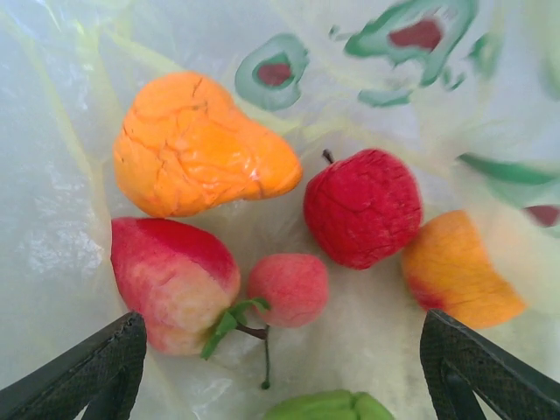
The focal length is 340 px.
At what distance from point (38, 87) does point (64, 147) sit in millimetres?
53

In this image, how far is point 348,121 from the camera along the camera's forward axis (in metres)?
0.270

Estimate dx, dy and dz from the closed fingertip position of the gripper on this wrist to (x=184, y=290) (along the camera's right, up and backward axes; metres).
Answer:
(-0.038, 0.002, -0.039)

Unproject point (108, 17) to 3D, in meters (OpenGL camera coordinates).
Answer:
(-0.136, 0.154, -0.269)

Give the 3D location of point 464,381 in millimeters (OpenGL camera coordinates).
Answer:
(41, -38, -76)

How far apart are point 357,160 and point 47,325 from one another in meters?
0.180

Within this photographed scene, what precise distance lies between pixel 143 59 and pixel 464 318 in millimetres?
275

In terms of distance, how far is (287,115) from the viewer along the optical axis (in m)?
0.260

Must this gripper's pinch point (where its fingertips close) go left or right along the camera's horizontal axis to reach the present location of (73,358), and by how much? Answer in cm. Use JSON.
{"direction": "left", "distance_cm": 4.2}

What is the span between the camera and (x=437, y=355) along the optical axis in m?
0.086

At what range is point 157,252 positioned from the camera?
140mm

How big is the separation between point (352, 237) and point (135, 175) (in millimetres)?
107

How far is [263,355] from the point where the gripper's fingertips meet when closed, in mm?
99

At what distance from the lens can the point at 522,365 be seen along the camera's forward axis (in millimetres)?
64

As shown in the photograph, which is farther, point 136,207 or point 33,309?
point 136,207

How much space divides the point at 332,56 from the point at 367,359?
0.802 ft

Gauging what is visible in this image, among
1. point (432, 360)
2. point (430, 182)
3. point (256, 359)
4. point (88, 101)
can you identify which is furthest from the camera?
point (430, 182)

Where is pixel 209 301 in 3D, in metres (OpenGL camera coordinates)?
(-0.028, -0.036, -0.136)

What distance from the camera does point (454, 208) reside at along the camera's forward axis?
9.93 inches

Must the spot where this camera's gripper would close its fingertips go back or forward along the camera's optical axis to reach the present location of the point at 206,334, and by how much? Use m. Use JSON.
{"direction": "forward", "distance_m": 0.043}

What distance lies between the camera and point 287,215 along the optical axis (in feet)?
0.725

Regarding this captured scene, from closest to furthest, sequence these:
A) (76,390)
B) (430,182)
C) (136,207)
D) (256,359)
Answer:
1. (76,390)
2. (256,359)
3. (136,207)
4. (430,182)

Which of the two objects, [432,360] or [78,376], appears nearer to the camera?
[78,376]

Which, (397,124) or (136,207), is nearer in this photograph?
(136,207)

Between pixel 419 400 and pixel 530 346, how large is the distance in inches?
3.47

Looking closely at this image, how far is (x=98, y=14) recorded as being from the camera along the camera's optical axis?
0.268 metres

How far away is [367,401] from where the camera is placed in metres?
0.154
